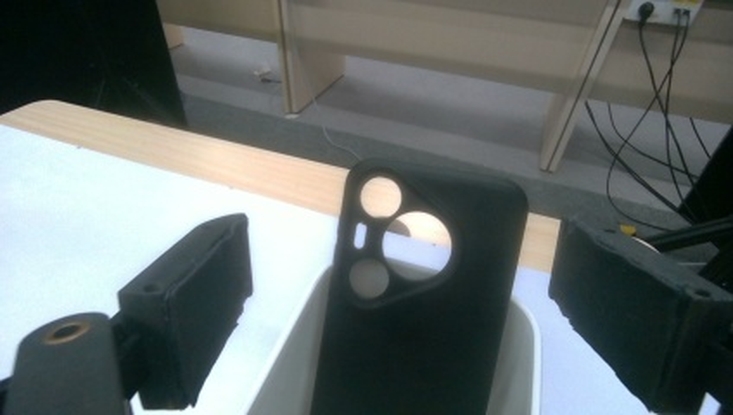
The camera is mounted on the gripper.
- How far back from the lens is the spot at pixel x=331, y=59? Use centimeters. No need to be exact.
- 198 cm
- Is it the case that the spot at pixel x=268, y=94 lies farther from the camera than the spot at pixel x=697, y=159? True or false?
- true
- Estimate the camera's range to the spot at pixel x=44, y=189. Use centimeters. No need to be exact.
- 36 cm
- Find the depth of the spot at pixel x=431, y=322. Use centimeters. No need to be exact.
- 16 cm
